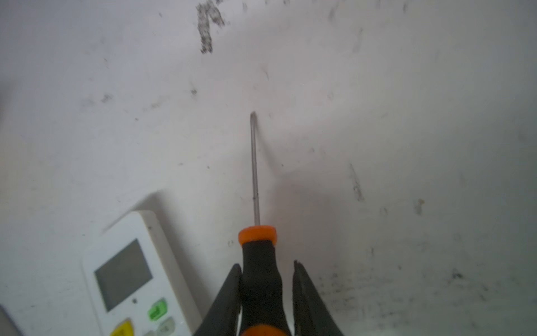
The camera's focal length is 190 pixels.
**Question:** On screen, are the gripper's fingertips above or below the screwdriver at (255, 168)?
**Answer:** Below

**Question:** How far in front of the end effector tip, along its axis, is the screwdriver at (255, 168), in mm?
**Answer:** 48

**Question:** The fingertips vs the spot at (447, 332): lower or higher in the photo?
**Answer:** Higher

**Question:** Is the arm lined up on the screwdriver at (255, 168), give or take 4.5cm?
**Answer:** Yes

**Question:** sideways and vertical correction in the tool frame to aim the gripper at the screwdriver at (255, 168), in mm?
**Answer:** left 6, up 30

